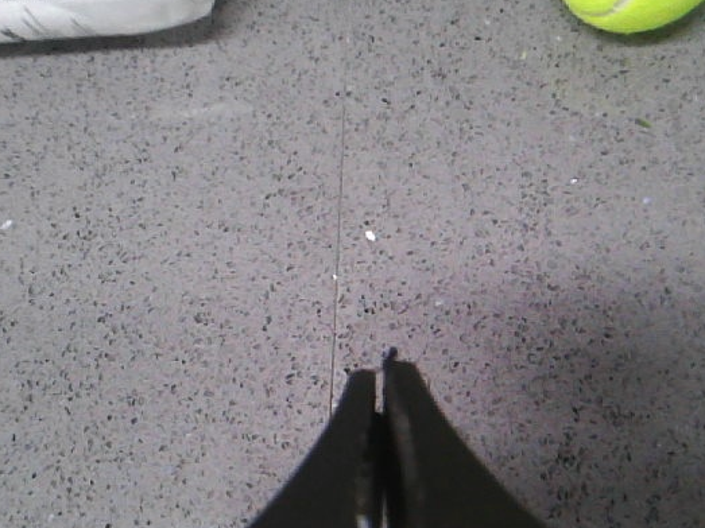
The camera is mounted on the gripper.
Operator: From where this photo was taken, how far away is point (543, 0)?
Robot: around 287 mm
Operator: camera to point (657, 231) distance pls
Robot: around 247 mm
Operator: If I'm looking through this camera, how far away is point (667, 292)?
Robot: around 240 mm
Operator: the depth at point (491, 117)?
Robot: around 274 mm
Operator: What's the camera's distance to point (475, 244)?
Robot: around 258 mm
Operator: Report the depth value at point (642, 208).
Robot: around 251 mm
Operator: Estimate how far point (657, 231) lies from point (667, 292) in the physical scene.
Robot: around 24 mm
